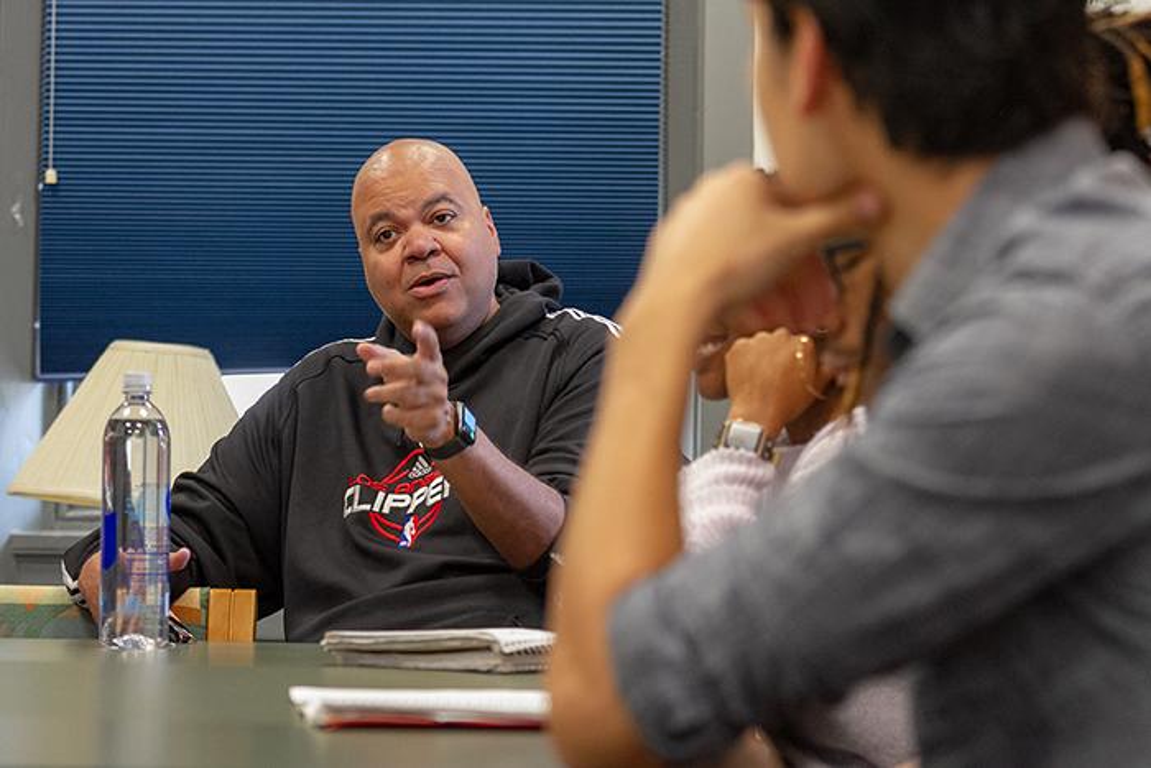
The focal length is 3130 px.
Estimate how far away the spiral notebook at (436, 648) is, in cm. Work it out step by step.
Opposite edges: (323, 650), (549, 650)
True size ~ 24.0 cm
Apparent size = 549 - 323 = 226 px
Distance from the camera = focal length * true size / apparent size = 3130 * 24.0 / 226 = 332.4 cm
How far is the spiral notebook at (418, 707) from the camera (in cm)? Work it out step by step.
Opposite edges: (293, 706), (547, 710)
True size ~ 24.0 cm
Apparent size = sqrt((547 - 293)**2 + (710 - 706)**2) = 254 px
Distance from the camera = focal length * true size / apparent size = 3130 * 24.0 / 254 = 295.7 cm
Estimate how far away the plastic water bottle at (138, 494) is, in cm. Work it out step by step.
Opposite edges: (137, 372), (133, 649)
True size ~ 32.6 cm
Apparent size = sqrt((137 - 133)**2 + (649 - 372)**2) = 277 px
Distance from the camera = focal length * true size / apparent size = 3130 * 32.6 / 277 = 368.4 cm
